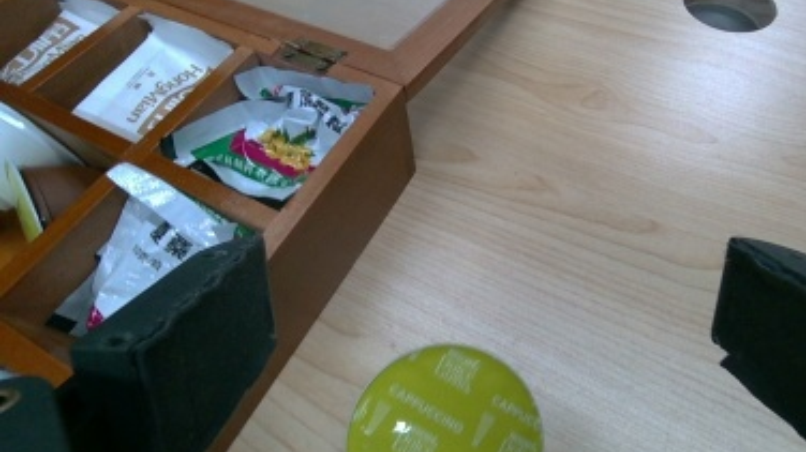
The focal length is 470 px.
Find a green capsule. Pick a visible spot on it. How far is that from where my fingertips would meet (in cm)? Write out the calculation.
Where the fingertips would meet: pixel (490, 249), depth ≈ 11.2 cm
Green capsule: pixel (444, 416), depth ≈ 12.7 cm
Forward = object depth − fingertip depth = 12.7 − 11.2 = 1.5 cm
Right of the fingertips ≈ -1.1 cm
Down from the fingertips ≈ 4.6 cm
Straight-line distance = √(forward² + right² + down²) = √(1.5² + (-1.1)² + 4.6²) = 5.0 cm
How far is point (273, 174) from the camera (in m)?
0.160
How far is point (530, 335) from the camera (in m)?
0.174
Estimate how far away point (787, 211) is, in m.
0.195
